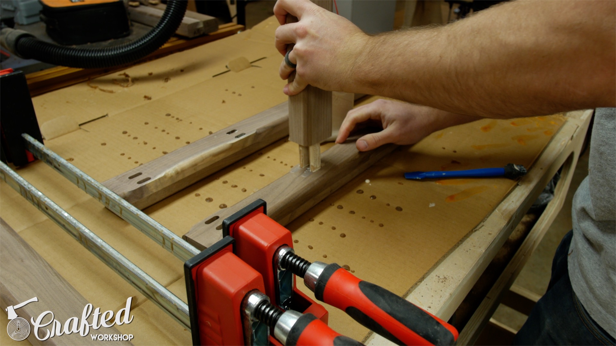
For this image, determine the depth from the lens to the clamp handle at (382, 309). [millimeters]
Around 483 mm.
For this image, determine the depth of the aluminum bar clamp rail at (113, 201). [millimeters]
Around 701 mm.
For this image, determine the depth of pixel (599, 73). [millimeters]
Around 518 mm.
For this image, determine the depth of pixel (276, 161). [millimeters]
Around 882 mm.
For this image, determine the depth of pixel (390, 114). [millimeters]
Around 867 mm.
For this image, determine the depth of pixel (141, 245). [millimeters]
Around 715 mm.
